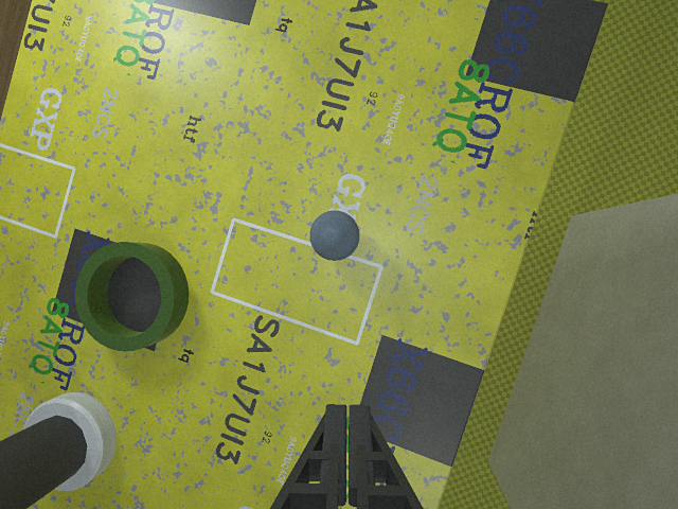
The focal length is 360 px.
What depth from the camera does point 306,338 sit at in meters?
0.331

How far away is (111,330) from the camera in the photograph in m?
0.341

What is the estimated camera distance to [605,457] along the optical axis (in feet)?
2.049

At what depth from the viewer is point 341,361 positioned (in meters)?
0.326

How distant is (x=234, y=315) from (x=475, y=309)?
0.722 feet

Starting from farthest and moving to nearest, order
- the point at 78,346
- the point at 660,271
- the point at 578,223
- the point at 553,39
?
1. the point at 578,223
2. the point at 660,271
3. the point at 78,346
4. the point at 553,39

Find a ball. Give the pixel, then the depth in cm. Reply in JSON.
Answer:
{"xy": [334, 235], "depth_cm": 28.4}

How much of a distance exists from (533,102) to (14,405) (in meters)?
0.587

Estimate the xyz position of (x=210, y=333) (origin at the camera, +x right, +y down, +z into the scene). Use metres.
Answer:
(-0.124, 0.076, 0.345)

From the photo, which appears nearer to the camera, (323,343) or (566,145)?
(323,343)

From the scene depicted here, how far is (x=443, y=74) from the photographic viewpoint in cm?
31.3

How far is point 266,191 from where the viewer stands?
337 mm

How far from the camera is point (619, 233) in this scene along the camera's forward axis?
78.7cm

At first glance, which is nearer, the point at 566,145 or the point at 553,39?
the point at 553,39

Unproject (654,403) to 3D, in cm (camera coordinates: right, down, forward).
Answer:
(49.4, 23.3, 56.1)

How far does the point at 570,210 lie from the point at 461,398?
95.4 cm

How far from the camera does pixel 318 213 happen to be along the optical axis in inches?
12.97

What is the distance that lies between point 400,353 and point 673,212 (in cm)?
66.3
